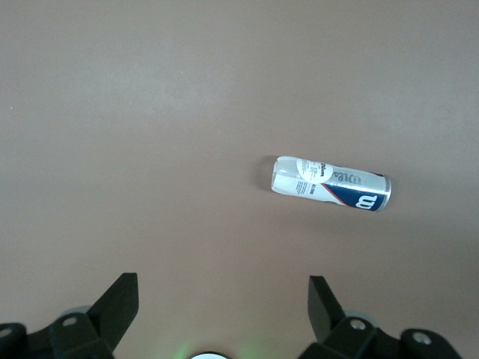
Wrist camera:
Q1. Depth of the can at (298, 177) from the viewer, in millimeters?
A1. Approx. 536 mm

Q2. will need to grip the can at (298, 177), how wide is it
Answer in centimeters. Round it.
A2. Approx. 7 cm

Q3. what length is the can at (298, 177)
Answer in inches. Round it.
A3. Approx. 9 in

